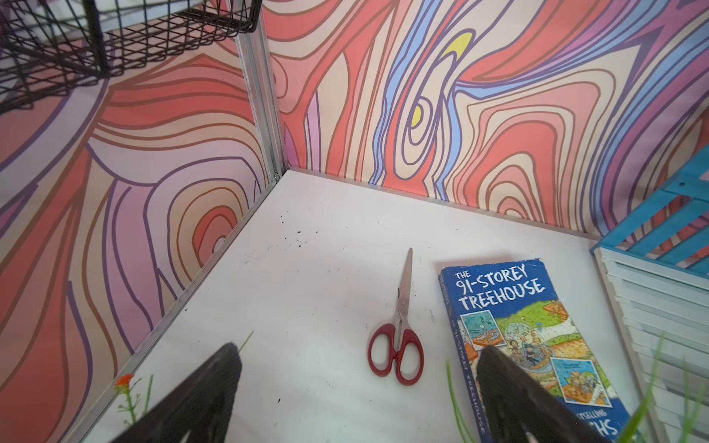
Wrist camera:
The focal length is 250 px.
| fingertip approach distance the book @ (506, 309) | 6.2in |
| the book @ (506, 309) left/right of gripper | right |
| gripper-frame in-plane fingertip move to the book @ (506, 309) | right 7.2in; down 5.5in |
